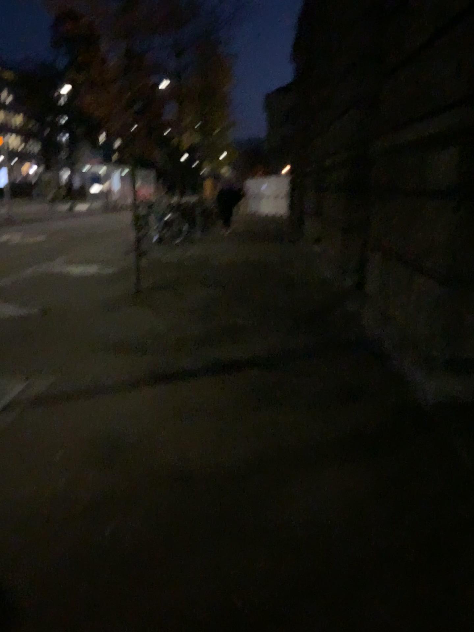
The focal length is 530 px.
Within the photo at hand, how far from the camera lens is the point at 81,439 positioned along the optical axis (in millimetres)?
2830

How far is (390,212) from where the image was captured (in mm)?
4531

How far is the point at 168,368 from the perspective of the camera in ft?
13.0

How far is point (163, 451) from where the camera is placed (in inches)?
106

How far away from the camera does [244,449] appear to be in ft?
9.00

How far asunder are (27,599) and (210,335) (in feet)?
10.5

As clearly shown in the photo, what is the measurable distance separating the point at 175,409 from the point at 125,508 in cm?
103

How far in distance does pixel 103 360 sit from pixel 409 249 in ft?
8.11

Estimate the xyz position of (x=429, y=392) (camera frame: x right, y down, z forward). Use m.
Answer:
(1.25, 0.54, 3.42)

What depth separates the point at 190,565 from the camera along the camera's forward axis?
1887mm

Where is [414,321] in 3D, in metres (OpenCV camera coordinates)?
(1.25, 0.08, 3.71)

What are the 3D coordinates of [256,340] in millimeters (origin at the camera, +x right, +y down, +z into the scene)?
(183, 279, 4668)

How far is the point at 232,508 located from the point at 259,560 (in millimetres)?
331

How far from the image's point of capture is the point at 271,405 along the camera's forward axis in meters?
3.32

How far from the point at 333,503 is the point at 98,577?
1.01 m

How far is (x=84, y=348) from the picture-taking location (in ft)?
14.6

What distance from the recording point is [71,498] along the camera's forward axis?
229 cm
